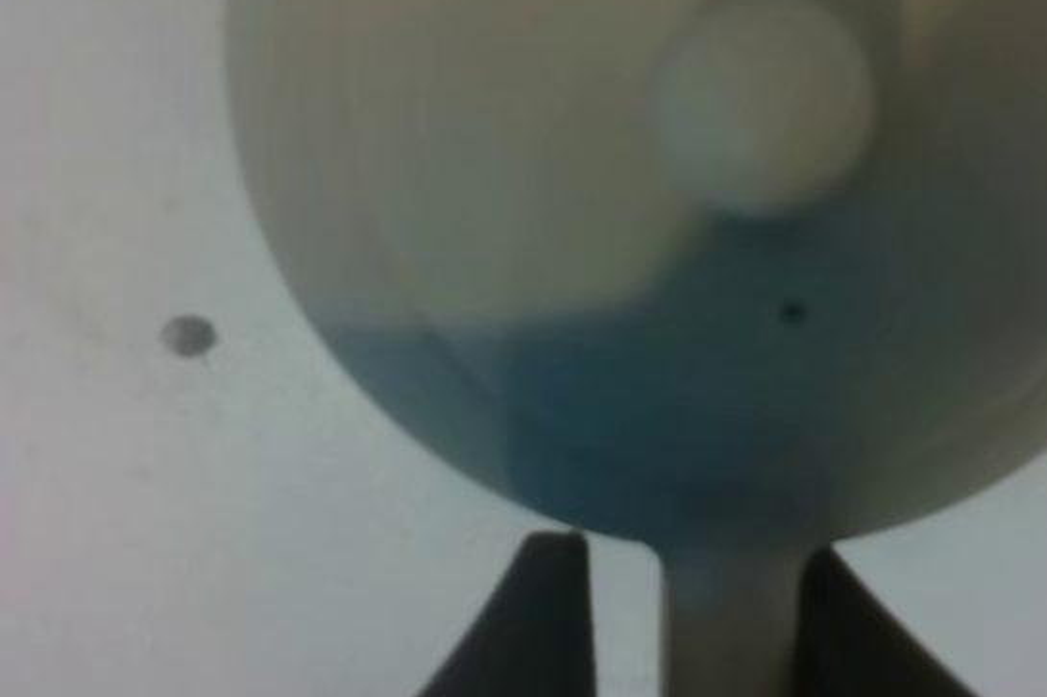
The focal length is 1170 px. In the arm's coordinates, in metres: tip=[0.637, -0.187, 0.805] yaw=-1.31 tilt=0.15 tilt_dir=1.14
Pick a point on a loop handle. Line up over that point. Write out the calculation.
Loop handle: pixel (730, 667)
Spot straight below the gripper: (662, 416)
Offset right in the picture ≈ 0.009 m
Offset up in the picture ≈ 0.001 m
Picture right, in the arm's axes = (cos(yaw), sin(yaw)) = (cos(-1.31), sin(-1.31)) = (0.258, -0.966)
Picture up, in the arm's axes = (-sin(yaw), cos(yaw)) = (0.966, 0.258)
Move = offset right × picture right + offset up × picture up = 0.009 × (0.258, -0.966) + 0.001 × (0.966, 0.258) = (0.003, -0.008) m
Target = tip + move = (0.637, -0.187) + (0.003, -0.008) = (0.640, -0.195) m
Length of the move = √(0.003² + (-0.008)²) = 0.009 m
Lined up before moving (within 0.02 m)? 0.009 < 0.02, so yes
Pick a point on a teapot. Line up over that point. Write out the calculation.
Teapot: pixel (577, 110)
Spot straight below the gripper: (662, 416)
Offset right in the picture ≈ -0.012 m
Offset up in the picture ≈ 0.041 m
Picture right, in the arm's axes = (cos(yaw), sin(yaw)) = (cos(-1.31), sin(-1.31)) = (0.258, -0.966)
Picture up, in the arm's axes = (-sin(yaw), cos(yaw)) = (0.966, 0.258)
Move = offset right × picture right + offset up × picture up = -0.012 × (0.258, -0.966) + 0.041 × (0.966, 0.258) = (0.037, 0.022) m
Target = tip + move = (0.637, -0.187) + (0.037, 0.022) = (0.674, -0.165) m
Length of the move = √(0.037² + 0.022²) = 0.043 m
Lined up before moving (within 0.02 m)? 0.043 ≥ 0.02, so no
